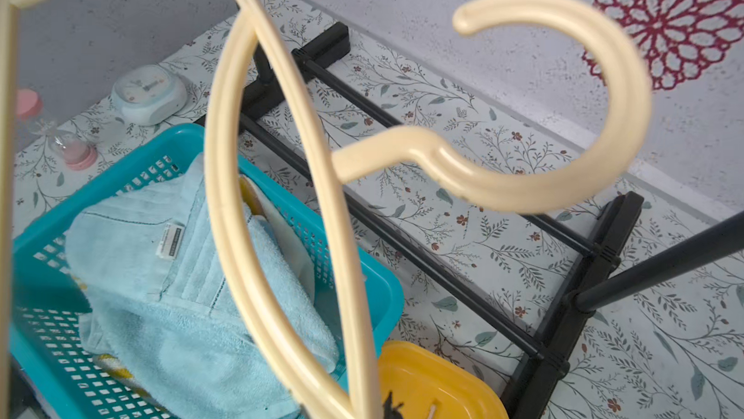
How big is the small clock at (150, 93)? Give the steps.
Actual span ≈ 10.7 cm
Edges: (118, 111), (179, 78)
Span in pixels = √((179 − 118)² + (111 − 78)²) = 69 px
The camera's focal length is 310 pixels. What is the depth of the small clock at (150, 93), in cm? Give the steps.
Depth = focal length × actual span ÷ span in pixels = 310 × 10.7 ÷ 69 = 48.1 cm
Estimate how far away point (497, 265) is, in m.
0.439
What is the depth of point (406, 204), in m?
0.476
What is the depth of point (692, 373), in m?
0.387
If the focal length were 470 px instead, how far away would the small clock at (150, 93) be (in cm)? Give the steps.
Depth = focal length × actual span ÷ span in pixels = 470 × 10.7 ÷ 69 = 72.9 cm
